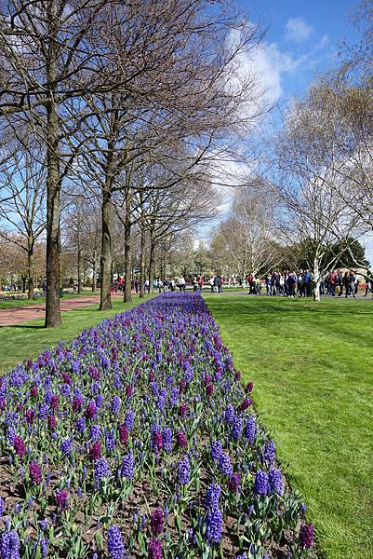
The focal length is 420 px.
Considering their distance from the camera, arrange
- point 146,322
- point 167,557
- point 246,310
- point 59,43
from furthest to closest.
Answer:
point 246,310
point 146,322
point 59,43
point 167,557

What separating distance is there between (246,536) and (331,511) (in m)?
0.69

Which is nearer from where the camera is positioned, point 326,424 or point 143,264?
point 326,424

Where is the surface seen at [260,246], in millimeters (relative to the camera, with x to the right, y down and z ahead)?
(8812, -3910, 50031)

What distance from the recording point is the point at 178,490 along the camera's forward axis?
2.70m

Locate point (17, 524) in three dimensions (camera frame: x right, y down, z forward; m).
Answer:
(-0.89, 1.28, 2.21)

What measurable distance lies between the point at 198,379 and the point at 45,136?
4861 millimetres

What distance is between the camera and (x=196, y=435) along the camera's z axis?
373cm

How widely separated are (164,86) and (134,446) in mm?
5480

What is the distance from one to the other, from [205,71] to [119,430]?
6327mm

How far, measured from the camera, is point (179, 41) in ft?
21.0

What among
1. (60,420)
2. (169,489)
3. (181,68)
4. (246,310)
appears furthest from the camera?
(246,310)

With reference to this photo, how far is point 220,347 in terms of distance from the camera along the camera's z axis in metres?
6.97

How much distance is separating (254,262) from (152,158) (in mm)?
41142

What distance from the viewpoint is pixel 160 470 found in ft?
10.3

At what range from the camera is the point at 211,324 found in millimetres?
9922

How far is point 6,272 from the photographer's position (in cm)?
5950

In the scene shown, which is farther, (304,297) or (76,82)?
(304,297)

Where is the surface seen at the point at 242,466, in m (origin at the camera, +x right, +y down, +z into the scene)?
(0.39, 1.31, 2.98)

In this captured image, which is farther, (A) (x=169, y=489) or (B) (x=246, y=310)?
(B) (x=246, y=310)

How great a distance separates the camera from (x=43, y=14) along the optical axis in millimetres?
6141

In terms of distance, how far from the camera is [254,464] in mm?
3146

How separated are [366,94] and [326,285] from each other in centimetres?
2745
